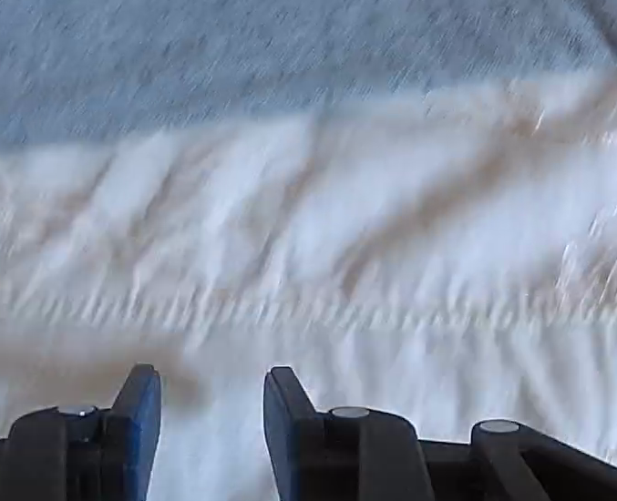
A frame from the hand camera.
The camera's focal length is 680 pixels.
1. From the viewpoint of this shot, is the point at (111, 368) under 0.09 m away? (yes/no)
No.
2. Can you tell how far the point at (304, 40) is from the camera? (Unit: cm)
Approximately 23.1 cm.
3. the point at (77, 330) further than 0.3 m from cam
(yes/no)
No.
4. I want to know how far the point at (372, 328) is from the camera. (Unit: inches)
Approximately 7.3 in.
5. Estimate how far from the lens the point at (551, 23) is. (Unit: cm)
Approximately 23.3 cm.
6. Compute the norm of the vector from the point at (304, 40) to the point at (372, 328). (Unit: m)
Approximately 0.107 m.
